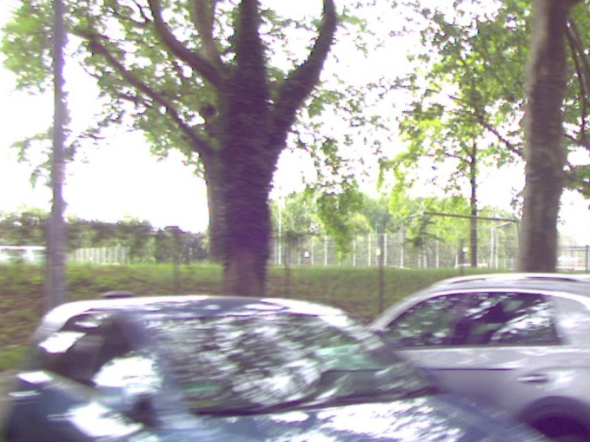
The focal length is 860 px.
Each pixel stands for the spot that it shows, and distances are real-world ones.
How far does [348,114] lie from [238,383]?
29798 millimetres

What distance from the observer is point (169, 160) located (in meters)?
37.8

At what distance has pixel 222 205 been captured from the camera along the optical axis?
16.3 meters

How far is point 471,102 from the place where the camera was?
80.2 ft

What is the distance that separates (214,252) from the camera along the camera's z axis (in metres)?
17.2

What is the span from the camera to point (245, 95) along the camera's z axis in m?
16.3

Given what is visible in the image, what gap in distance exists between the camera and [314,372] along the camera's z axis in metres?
4.78

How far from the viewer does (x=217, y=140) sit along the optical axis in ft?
53.5

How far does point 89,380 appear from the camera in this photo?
4.47 metres

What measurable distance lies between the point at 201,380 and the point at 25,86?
31.2 meters

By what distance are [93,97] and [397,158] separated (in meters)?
13.0

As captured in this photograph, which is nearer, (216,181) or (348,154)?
(216,181)

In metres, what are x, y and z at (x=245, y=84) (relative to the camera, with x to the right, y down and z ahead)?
(-0.87, -2.40, 16.25)

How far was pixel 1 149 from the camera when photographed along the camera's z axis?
3335cm

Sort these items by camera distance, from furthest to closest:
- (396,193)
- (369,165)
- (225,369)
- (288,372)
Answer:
(396,193) > (369,165) > (225,369) > (288,372)

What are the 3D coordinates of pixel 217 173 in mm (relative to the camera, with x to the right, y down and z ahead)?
(-1408, -848, 16397)

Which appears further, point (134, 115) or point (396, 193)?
point (396, 193)

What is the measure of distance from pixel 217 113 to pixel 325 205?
61.6ft

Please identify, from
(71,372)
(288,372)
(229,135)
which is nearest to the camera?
(71,372)

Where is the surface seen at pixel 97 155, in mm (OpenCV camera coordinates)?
(-7459, -2371, 34201)

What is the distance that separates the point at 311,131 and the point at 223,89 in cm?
1833

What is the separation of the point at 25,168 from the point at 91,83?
426cm

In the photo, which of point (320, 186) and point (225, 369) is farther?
point (320, 186)
